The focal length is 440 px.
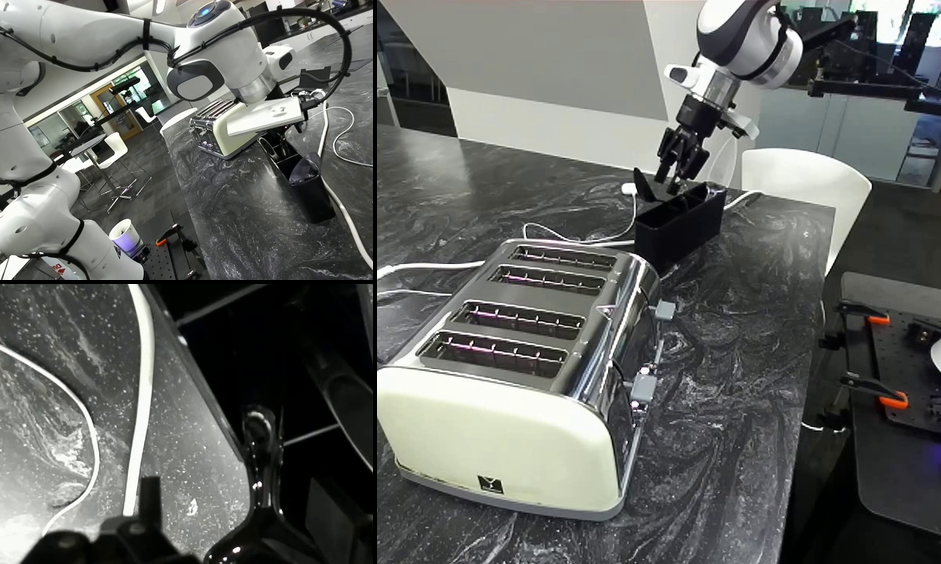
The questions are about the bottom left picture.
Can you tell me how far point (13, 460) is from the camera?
356 mm

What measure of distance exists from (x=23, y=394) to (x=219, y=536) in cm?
23.4

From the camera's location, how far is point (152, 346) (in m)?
0.29

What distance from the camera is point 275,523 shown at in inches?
7.62

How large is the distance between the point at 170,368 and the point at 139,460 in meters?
0.09

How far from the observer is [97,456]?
351mm

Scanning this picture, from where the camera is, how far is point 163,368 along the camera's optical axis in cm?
30.0

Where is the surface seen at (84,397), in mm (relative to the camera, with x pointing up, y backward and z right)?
(19, -315, -74)

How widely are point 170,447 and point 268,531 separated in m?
0.17

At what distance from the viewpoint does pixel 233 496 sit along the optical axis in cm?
39.1

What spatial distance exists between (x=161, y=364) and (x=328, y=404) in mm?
137

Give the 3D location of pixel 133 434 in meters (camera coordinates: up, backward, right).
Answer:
(-0.009, -0.340, -0.042)

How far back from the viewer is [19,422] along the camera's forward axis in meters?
0.33

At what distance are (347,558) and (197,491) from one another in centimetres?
25.3

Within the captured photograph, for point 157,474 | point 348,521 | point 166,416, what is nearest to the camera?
point 348,521

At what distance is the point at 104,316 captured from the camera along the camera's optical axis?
0.27m

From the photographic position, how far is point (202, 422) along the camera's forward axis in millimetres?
333

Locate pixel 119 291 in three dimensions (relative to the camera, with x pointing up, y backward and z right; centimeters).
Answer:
(7.8, -26.4, -4.0)

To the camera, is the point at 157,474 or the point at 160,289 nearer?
the point at 160,289

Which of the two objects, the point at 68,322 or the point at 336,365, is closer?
the point at 336,365

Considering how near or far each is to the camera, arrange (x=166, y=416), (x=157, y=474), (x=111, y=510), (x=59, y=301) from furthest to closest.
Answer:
(x=111, y=510)
(x=157, y=474)
(x=166, y=416)
(x=59, y=301)

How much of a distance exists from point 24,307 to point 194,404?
13.1cm

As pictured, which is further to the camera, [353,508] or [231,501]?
[231,501]
